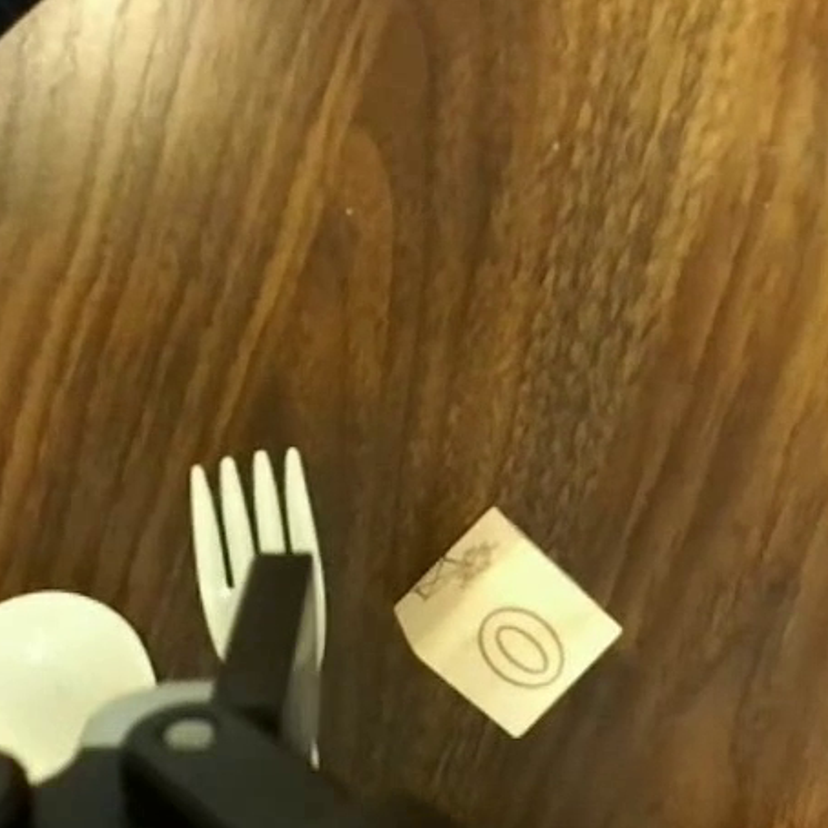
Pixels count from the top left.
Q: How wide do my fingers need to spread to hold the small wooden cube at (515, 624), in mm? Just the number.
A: 36
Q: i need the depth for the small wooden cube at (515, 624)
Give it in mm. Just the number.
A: 257
